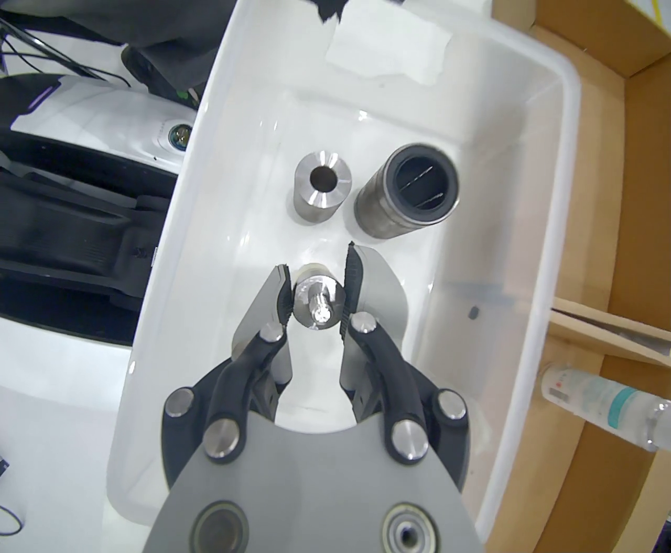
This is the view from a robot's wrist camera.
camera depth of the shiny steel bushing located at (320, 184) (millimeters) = 173
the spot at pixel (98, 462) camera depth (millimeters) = 428
